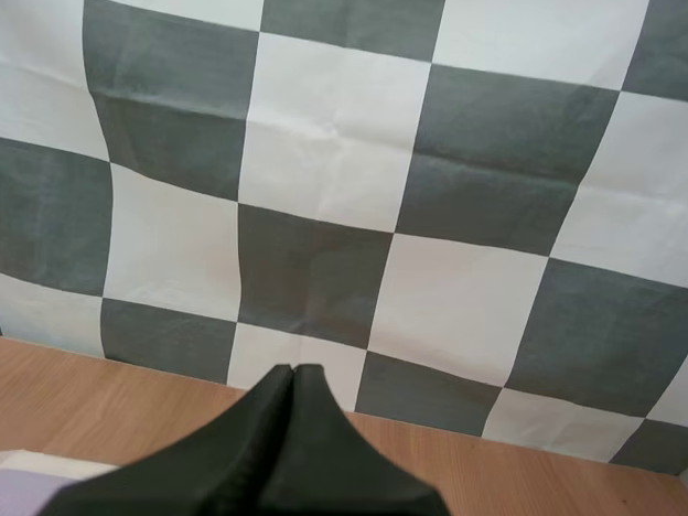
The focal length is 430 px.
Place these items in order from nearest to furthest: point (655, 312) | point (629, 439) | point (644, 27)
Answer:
point (644, 27) < point (655, 312) < point (629, 439)

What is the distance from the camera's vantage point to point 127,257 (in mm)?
478

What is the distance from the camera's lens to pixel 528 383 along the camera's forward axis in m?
0.469

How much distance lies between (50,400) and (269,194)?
1.034 feet

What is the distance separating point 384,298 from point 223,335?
0.197 metres

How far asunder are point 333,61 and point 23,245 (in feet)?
1.318

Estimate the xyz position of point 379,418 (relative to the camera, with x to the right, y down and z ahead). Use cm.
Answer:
(4.3, 19.3, 50.9)

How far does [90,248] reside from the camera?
47.8 centimetres

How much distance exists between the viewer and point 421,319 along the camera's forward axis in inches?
18.03

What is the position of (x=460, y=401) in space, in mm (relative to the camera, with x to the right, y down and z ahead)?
(136, 168, 495)

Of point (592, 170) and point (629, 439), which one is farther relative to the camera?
point (629, 439)

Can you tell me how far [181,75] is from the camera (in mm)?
390

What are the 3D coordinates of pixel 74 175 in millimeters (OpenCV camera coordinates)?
(-284, -87, 450)

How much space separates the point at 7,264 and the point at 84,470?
1.023 feet

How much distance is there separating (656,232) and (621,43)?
0.172m

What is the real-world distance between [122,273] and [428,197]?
0.349 metres

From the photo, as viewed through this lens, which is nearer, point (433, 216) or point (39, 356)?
point (433, 216)

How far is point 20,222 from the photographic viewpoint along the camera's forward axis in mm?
472

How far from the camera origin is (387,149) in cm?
38.8

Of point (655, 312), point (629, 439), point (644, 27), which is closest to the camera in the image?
point (644, 27)

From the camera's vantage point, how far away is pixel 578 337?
1.441ft

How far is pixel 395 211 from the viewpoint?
0.410 m

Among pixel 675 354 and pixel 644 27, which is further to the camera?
pixel 675 354
